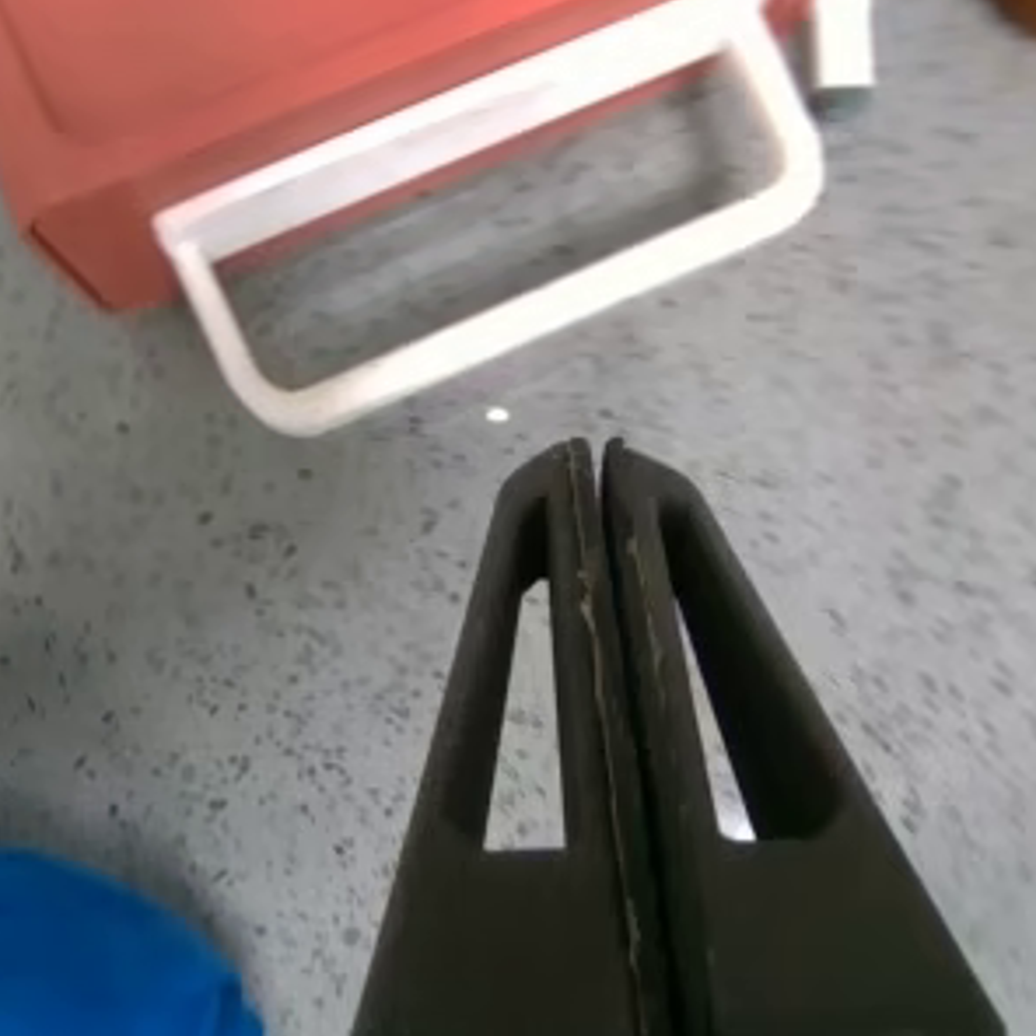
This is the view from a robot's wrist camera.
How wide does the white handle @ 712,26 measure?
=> Around 5.7 centimeters.
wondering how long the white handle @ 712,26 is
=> Around 14.9 centimeters.
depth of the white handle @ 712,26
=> Around 26.2 centimeters.
